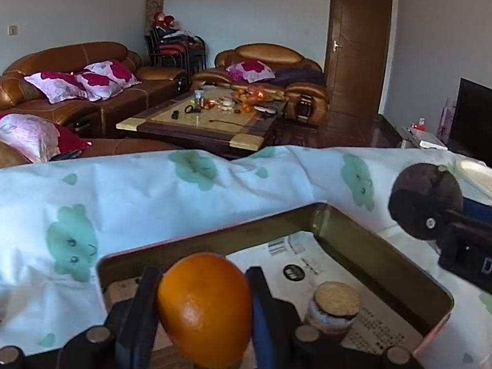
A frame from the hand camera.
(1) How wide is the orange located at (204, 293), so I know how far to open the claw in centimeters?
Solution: 3.1
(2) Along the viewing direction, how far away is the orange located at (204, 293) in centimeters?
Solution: 9.3
